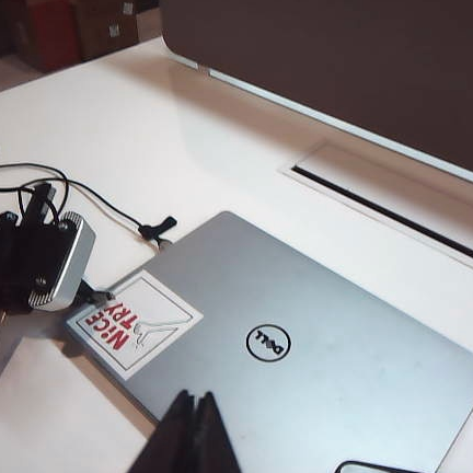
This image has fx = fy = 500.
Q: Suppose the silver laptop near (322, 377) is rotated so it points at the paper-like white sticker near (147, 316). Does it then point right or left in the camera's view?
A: left
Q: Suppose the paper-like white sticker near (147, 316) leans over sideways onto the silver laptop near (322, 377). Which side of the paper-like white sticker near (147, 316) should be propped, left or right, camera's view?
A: right
